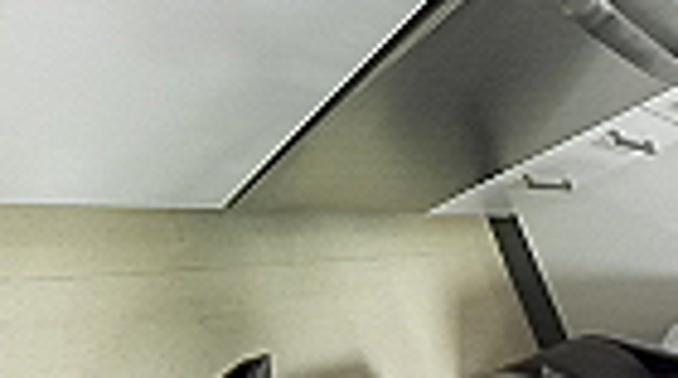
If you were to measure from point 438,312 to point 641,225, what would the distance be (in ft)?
2.104

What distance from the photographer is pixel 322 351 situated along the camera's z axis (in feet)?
3.296

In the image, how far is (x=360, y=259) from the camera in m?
1.205

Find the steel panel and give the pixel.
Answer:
[472, 118]

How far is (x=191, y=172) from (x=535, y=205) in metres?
1.197

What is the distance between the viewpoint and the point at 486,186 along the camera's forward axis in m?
1.187

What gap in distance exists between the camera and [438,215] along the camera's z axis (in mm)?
1508

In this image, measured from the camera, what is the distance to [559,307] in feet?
4.776

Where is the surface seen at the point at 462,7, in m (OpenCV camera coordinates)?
(0.135, -0.199, 0.482)

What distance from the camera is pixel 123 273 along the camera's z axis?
833 millimetres

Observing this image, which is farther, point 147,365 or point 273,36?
point 147,365

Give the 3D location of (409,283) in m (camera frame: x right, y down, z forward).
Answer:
(0.203, 0.274, 1.275)

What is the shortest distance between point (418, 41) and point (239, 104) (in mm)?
250

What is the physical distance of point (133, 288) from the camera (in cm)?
83.2

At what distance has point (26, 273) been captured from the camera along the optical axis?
74.7cm

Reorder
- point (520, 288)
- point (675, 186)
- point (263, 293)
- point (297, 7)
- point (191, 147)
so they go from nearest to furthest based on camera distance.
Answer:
1. point (297, 7)
2. point (191, 147)
3. point (263, 293)
4. point (675, 186)
5. point (520, 288)

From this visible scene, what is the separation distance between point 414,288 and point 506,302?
44.2 cm

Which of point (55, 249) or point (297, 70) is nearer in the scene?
point (297, 70)
